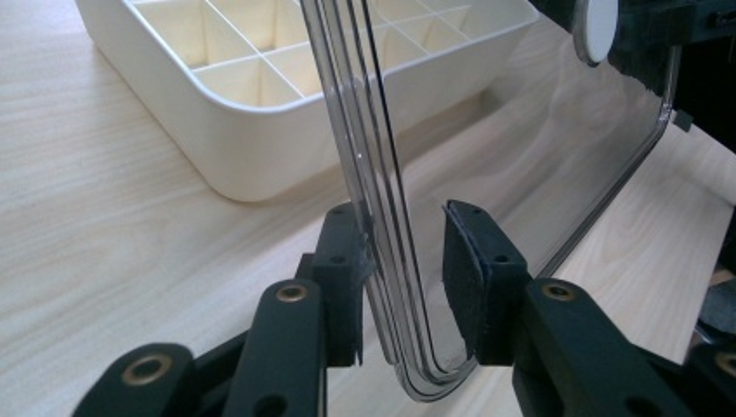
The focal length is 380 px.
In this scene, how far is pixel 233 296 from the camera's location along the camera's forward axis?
0.19m

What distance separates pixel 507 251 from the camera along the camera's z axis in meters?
0.08

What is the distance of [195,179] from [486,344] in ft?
0.62

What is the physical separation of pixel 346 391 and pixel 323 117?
13.2cm

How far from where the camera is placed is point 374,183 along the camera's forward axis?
0.09 meters

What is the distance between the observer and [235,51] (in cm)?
23.3

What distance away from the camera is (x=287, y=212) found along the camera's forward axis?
220 mm

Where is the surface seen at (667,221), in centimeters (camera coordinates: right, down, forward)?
(26.5, 1.1, 33.1)

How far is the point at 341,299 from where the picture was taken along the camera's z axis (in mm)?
75

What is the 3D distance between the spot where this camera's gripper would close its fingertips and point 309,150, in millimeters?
104

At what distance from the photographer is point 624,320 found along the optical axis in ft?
0.82

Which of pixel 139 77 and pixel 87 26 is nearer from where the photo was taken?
pixel 139 77

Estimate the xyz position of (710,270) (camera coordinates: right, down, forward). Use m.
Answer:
(0.287, 0.051, 0.313)

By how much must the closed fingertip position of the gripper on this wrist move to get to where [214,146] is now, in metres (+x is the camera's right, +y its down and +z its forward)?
(-0.082, -0.037, 0.064)

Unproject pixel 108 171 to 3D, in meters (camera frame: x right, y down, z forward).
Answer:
(-0.140, -0.020, 0.201)

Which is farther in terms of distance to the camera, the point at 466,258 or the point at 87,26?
the point at 87,26

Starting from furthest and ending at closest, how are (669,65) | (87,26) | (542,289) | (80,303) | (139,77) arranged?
(669,65) → (87,26) → (139,77) → (80,303) → (542,289)

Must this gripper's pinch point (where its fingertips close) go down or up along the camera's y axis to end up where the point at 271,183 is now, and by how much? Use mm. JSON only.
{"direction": "up", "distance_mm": 21}

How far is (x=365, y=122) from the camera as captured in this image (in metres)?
0.08

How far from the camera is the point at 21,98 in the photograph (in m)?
0.21

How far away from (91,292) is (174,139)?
0.09 metres

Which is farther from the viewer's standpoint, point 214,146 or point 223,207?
point 223,207

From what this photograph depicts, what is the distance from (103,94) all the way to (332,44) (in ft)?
0.72

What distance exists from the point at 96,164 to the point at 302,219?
0.375 feet

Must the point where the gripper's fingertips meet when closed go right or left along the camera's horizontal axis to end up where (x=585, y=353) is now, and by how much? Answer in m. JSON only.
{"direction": "right", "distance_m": 0.022}

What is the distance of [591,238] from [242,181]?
258 millimetres

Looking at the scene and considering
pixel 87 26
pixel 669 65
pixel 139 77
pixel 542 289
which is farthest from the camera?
pixel 669 65
